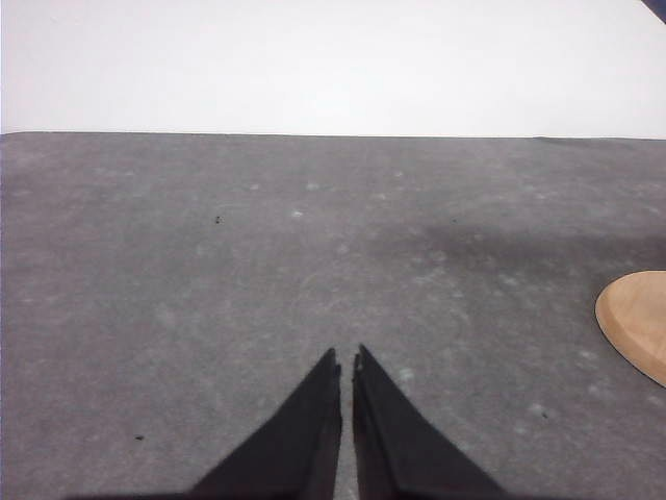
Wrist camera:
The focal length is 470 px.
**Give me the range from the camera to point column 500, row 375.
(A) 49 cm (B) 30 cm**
(B)

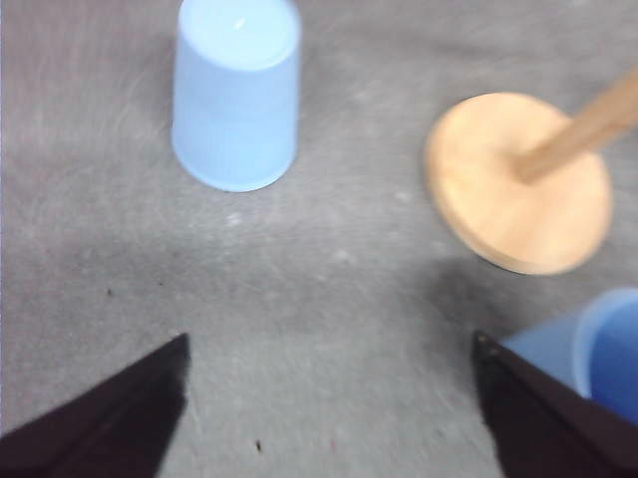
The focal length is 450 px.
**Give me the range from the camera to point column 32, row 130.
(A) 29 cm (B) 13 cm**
(A)

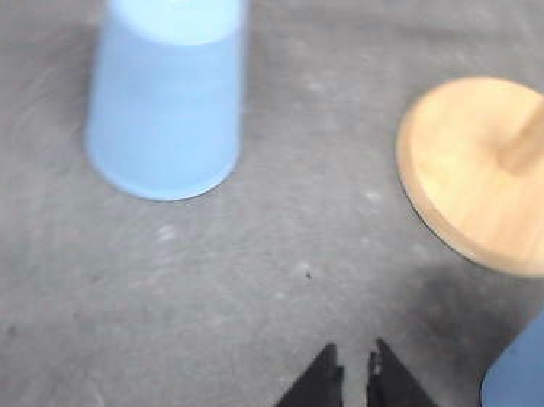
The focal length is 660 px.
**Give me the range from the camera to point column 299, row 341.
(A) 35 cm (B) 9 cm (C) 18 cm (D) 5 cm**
(A)

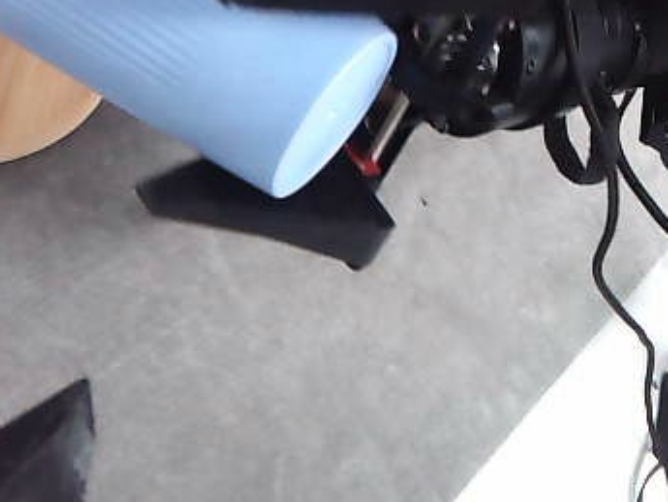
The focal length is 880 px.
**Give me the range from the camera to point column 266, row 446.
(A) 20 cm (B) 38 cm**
(B)

